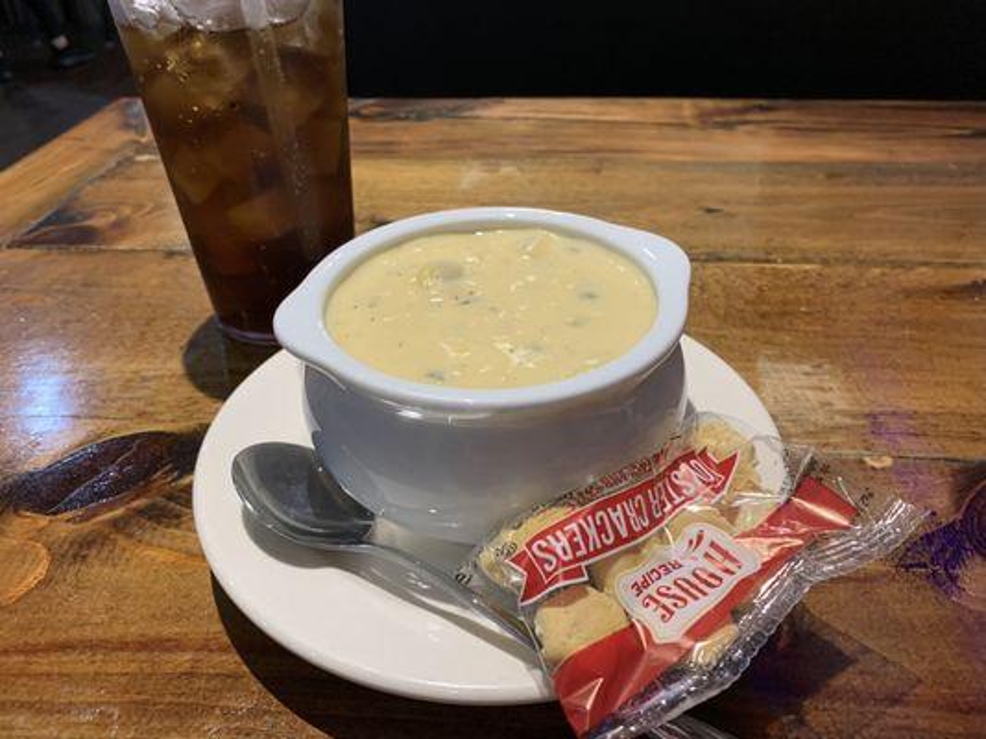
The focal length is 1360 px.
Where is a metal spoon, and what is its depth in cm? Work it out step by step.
Pixel: (333, 520)
Opposite edges: (233, 460), (532, 645)
Size in pixels = √((532 − 233)² + (645 − 460)²) = 352 px
True size ≈ 10.5 cm
Depth = focal length × true size / size in pixels = 1360 × 10.5 / 352 = 40.6 cm
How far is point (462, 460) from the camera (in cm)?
37.4
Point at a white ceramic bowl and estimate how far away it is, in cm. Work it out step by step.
Pixel: (484, 429)
Opposite edges: (311, 425), (680, 363)
Size in pixels = √((680 − 311)² + (425 − 363)²) = 374 px
True size ≈ 10.5 cm
Depth = focal length × true size / size in pixels = 1360 × 10.5 / 374 = 38.2 cm
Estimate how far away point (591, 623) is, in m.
0.350
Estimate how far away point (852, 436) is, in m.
0.460
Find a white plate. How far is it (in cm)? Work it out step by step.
Pixel: (360, 586)
Opposite edges: (216, 569), (776, 431)
Size in pixels = √((776 − 216)² + (569 − 431)²) = 577 px
True size ≈ 15.8 cm
Depth = focal length × true size / size in pixels = 1360 × 15.8 / 577 = 37.2 cm
